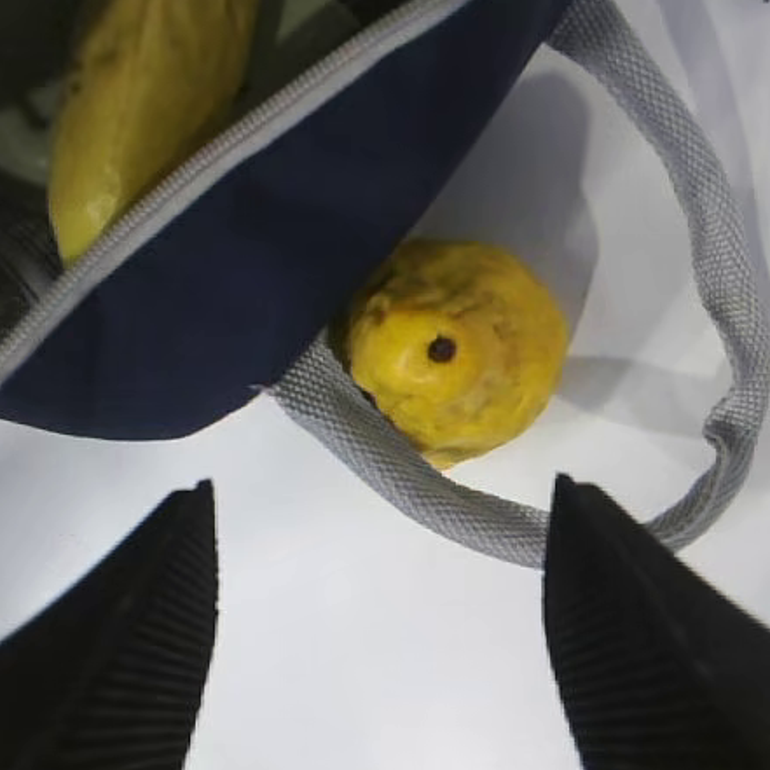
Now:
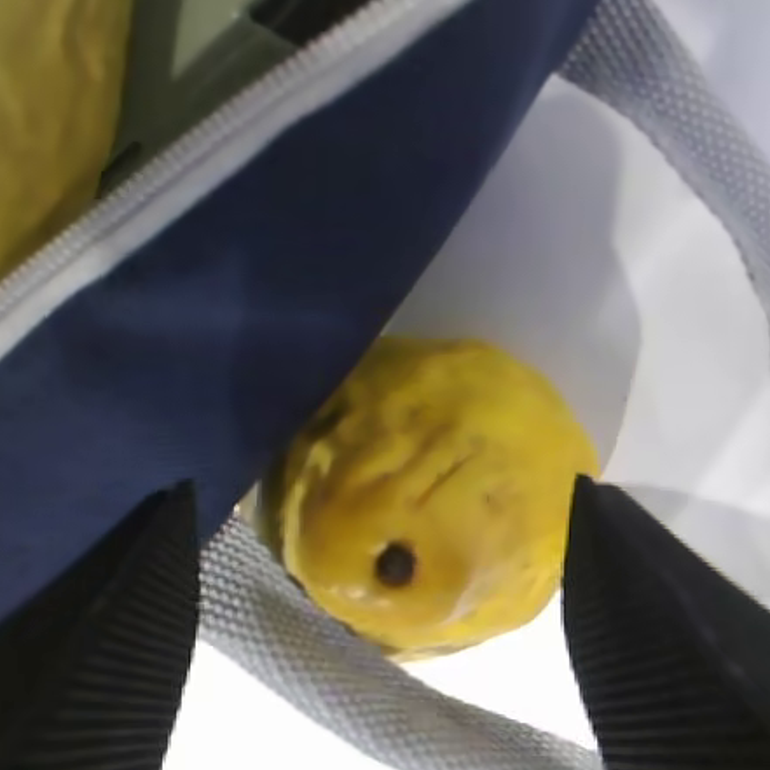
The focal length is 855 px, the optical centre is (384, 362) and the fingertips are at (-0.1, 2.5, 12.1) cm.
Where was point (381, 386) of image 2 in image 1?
[418, 261]
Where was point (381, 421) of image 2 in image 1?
[421, 279]
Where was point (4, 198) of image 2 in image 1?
[183, 103]
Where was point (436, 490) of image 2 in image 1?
[465, 313]
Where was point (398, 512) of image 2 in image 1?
[443, 318]
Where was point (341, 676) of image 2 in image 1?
[389, 454]
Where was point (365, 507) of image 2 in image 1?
[420, 314]
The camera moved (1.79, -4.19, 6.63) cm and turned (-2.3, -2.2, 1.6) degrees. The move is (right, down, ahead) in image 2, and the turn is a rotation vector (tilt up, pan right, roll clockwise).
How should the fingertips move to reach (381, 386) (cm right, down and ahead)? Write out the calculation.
In image 1: (418, 261)
Lens distortion: small
Corrected for the turn = (418, 261) rotated by (2.3, 2.2, -1.6) degrees = (448, 224)
Parallax in y = 224 - 386 = -162 px
Pixels from centre = 224 - 362 = -138 px
Depth = (focal length * move down - pixels from centre * move ahead) / parallax = (855 * (-4.19) - (-138) * 6.63) / (-162) = (-3582.45 - (-914.94)) / (-162) = -2667.51 / (-162) = 16.5 cm
Right of the camera = (x - centre x) * depth / focal length = (381 - 384) * 16.5 / 855 = -0.1 cm
Down from the camera = (y - centre y) * depth / focal length = (386 - 362) * 16.5 / 855 = 0.5 cm
From the fingertips = (right, down, depth) - fingertips = (-0.1, 0.5, 16.5) - (-0.1, 2.5, 12.1) = (0.0, -2.0, 4.4) cm
Would the fingertips close on that exact spot? no
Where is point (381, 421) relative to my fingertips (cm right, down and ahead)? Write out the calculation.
In image 1: (421, 279)
Lens distortion: small
Corrected for the turn = (421, 279) rotated by (2.3, 2.2, -1.6) degrees = (451, 242)
Parallax in y = 242 - 421 = -179 px
Pixels from centre = 242 - 362 = -120 px
Depth = (focal length * move down - pixels from centre * move ahead) / parallax = (855 * (-4.19) - (-120) * 6.63) / (-179) = (-3582.45 - (-795.6)) / (-179) = -2786.85 / (-179) = 15.6 cm
Right of the camera = (x - centre x) * depth / focal length = (381 - 384) * 15.6 / 855 = -0.1 cm
Down from the camera = (y - centre y) * depth / focal length = (421 - 362) * 15.6 / 855 = 1.1 cm
From the fingertips = (right, down, depth) - fingertips = (-0.1, 1.1, 15.6) - (-0.1, 2.5, 12.1) = (0.0, -1.4, 3.5) cm
Would the fingertips close on that exact spot? no
